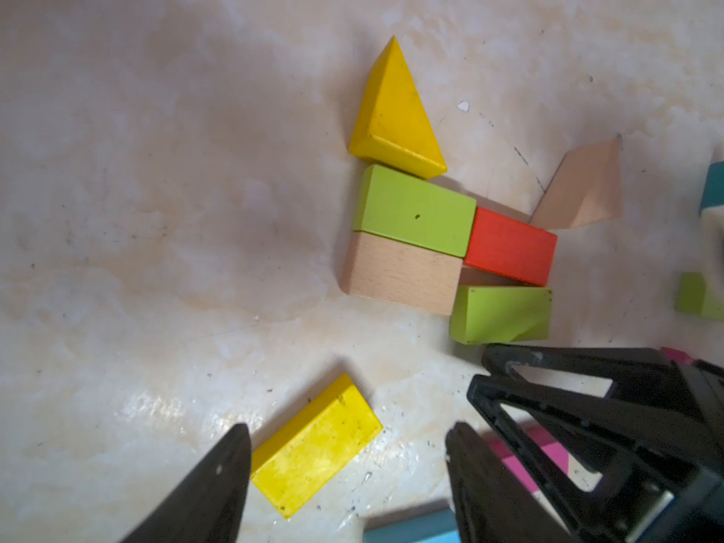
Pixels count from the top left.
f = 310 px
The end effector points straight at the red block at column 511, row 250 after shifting 3.5 inches right and 0.8 inches up.
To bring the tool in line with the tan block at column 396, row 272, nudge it right.
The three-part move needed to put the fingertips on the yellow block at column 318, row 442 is 0.6 inches left, 1.8 inches down and 1.3 inches forward.
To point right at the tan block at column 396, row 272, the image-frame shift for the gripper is up.
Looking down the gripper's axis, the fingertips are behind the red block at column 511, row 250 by 3.7 inches.
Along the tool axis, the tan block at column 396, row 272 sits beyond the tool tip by 2.8 inches.
